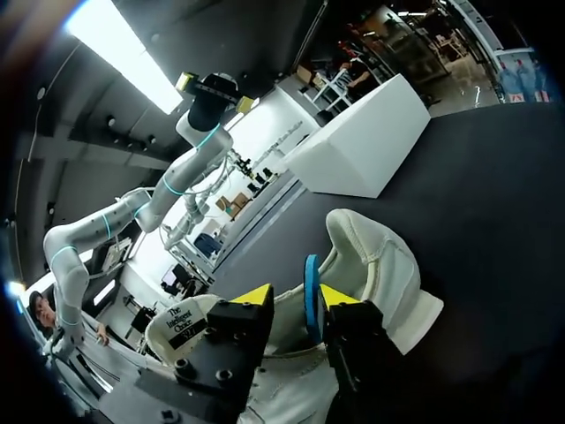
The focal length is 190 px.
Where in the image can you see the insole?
(311,296)

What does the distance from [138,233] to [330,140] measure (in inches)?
228.07

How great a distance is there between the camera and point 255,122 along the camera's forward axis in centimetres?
426.1

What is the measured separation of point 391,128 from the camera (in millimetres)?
301

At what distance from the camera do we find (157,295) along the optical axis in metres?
4.081

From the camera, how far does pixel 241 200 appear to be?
169.56 inches

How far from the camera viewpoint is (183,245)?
5.596 feet

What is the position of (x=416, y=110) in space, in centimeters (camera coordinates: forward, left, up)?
(31.5, -28.3, 25.1)

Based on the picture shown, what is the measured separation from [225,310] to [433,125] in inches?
19.56

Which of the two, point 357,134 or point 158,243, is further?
point 158,243

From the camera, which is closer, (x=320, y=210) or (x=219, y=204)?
(x=320, y=210)

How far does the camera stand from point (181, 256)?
5.694 feet

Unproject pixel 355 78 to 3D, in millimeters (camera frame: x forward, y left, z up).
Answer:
(2513, -1063, 2495)

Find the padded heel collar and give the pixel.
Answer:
(375, 256)

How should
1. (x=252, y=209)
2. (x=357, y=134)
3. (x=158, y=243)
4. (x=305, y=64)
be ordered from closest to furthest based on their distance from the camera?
(x=357, y=134) → (x=252, y=209) → (x=305, y=64) → (x=158, y=243)

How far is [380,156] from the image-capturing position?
0.997ft

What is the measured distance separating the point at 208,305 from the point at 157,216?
594mm

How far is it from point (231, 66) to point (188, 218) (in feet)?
12.349

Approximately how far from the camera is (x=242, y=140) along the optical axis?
4277 mm
